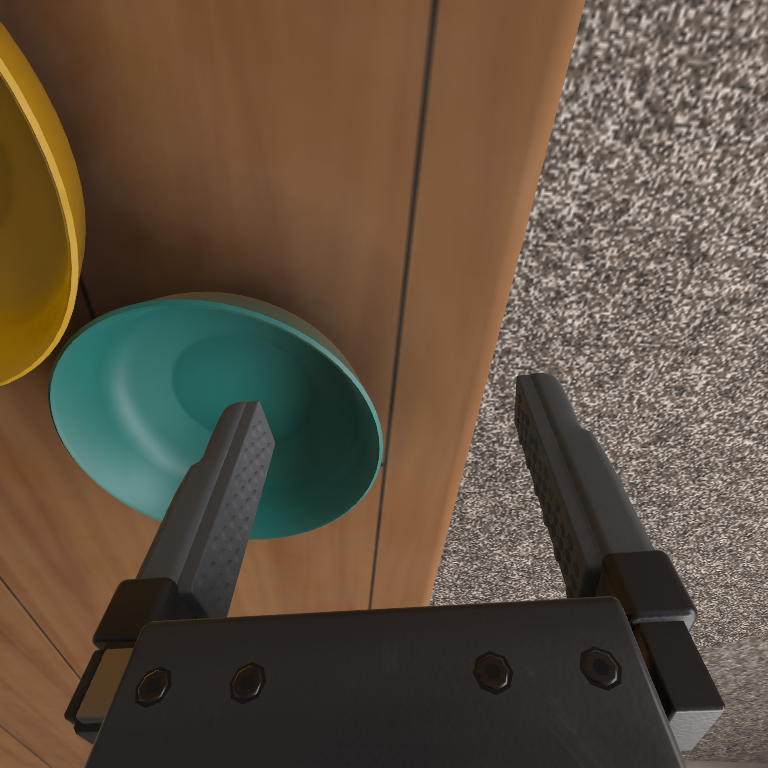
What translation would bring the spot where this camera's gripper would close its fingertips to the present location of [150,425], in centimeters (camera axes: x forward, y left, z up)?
(10.7, 12.0, -1.4)

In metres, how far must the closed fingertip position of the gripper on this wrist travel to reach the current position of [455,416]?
0.125

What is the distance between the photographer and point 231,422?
12.0 centimetres

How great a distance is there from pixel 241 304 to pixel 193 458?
119mm

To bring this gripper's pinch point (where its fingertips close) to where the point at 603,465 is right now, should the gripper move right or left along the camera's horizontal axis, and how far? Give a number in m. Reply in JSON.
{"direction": "right", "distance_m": 0.043}

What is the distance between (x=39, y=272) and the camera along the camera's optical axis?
186 millimetres

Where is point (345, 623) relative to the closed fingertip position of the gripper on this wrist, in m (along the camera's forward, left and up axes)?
(-0.065, 0.007, -0.026)

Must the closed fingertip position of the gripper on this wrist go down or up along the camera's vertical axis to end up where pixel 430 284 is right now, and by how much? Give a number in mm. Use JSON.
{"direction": "up", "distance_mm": 51}

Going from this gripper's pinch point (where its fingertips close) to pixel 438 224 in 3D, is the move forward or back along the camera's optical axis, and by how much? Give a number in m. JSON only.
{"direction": "forward", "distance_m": 0.057}

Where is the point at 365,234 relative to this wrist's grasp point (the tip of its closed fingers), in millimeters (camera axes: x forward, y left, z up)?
(60, 9, 68)

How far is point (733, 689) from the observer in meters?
2.443

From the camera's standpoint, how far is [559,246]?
1011 mm

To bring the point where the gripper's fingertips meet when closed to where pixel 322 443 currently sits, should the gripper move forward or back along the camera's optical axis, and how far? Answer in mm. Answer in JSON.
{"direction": "forward", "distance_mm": 115}

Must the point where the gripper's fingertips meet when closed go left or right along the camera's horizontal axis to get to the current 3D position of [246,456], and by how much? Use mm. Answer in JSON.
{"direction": "left", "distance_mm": 35}

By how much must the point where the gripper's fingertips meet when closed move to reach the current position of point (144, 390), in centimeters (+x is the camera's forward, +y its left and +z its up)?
(9.6, 11.7, 0.4)

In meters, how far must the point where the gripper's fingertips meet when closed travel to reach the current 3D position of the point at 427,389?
0.110

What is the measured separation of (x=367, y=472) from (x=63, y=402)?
13.2 centimetres

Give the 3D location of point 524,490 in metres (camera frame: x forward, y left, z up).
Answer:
(1.500, -0.451, -0.342)

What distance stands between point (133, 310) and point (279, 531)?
13.5 cm

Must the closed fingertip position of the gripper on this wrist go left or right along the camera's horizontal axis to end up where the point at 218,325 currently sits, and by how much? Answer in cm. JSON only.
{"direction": "left", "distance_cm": 7.4}
